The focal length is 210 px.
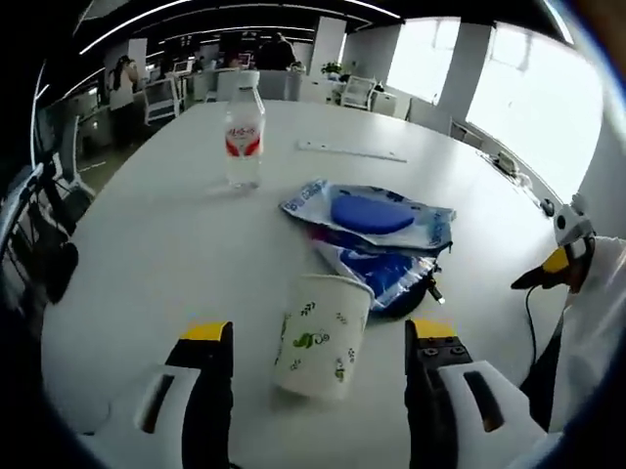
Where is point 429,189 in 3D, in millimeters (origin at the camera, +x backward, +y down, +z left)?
(-415, -98, -252)

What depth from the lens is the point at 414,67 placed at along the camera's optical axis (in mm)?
2550

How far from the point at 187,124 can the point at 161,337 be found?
64.6cm

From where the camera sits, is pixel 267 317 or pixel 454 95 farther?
pixel 454 95

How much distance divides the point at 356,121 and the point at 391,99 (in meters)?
2.816

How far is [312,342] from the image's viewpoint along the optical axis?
0.115 m

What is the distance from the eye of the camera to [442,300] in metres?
0.216

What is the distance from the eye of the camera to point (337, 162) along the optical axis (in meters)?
0.411

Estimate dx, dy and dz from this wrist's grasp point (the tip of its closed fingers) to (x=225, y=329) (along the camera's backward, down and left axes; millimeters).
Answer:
(30, 2, 48)

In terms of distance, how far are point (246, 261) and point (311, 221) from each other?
0.281 ft

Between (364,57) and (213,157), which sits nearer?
(213,157)

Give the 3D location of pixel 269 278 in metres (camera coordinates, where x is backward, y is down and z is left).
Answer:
(-0.205, 0.048, 0.051)

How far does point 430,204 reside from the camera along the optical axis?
36.8cm

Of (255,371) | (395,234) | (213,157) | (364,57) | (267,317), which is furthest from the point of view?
(364,57)

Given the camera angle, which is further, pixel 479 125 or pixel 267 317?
pixel 479 125

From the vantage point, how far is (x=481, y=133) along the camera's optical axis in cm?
172.5

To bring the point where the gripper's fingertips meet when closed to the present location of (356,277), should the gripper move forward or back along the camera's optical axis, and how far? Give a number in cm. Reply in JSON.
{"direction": "forward", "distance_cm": 5.5}

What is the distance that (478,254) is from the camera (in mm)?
291

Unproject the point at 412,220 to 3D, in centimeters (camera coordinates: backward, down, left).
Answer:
(-22.6, -1.4, -11.0)

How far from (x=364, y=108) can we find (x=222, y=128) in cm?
304.5

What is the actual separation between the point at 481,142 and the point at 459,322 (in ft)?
8.665

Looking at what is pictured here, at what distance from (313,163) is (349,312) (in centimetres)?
32.5

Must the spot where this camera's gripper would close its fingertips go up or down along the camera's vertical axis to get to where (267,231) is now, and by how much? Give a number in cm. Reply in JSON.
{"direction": "up", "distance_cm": 5.2}

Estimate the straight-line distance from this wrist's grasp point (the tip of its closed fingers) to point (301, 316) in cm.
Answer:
1.0

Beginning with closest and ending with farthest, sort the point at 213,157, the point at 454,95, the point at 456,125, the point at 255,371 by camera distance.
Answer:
1. the point at 255,371
2. the point at 213,157
3. the point at 456,125
4. the point at 454,95

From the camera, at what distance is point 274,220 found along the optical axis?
0.265m

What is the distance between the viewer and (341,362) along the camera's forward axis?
0.361 feet
